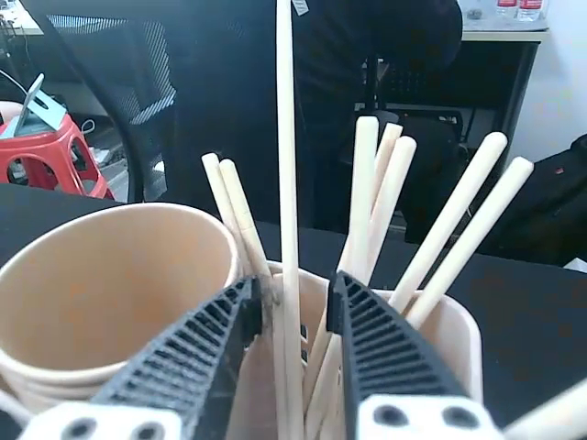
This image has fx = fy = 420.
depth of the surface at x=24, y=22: 1.69 meters
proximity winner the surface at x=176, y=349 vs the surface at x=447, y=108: the surface at x=176, y=349
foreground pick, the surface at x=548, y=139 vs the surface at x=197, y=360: the surface at x=197, y=360
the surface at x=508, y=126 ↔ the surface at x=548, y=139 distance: 0.14 meters
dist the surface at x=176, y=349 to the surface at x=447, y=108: 1.71 meters
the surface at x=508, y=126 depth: 1.48 meters
